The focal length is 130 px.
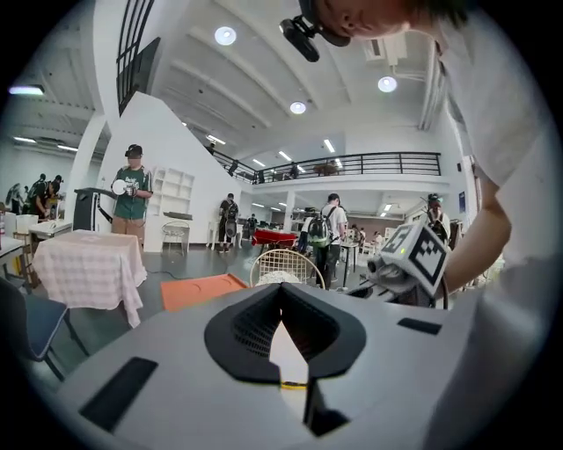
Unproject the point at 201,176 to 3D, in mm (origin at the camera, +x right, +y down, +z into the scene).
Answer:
(-2023, -1211, 3008)

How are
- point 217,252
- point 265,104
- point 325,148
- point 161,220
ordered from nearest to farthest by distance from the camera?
point 161,220, point 217,252, point 265,104, point 325,148

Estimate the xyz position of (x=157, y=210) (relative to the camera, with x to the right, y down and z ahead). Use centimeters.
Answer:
(-256.5, -26.8, 217.9)

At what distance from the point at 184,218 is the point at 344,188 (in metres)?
4.449

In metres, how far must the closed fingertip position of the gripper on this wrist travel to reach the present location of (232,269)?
2.496

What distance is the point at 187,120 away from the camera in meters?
4.292

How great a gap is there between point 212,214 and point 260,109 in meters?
4.619

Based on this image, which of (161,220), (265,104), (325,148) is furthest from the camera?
(325,148)

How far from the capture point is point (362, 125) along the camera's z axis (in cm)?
361.8

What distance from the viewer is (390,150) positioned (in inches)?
126.99

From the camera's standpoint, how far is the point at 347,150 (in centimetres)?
395.2

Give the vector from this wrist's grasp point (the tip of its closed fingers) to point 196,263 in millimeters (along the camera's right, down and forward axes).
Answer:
(-1560, 686, 2045)

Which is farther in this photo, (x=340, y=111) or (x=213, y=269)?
(x=340, y=111)

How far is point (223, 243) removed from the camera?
3.546 m

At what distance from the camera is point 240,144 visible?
6376mm

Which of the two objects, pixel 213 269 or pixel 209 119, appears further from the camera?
pixel 209 119

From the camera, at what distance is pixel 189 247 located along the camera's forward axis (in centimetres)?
290.4

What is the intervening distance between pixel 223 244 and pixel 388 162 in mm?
5607

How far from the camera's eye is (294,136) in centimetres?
496.7

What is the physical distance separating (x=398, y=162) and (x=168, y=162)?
6160mm

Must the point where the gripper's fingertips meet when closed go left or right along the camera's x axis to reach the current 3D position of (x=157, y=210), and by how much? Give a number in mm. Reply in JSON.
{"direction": "left", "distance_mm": 2593}

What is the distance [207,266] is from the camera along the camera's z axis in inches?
84.45

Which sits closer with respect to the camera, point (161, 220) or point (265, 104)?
point (161, 220)

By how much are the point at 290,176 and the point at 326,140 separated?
2146 mm

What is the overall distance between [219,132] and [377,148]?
6.836m

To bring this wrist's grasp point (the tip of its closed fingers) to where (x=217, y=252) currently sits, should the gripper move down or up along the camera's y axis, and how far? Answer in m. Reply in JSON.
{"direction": "down", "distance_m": 0.685}

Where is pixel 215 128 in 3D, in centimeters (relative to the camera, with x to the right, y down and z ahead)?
(-311.0, -455.2, 519.8)
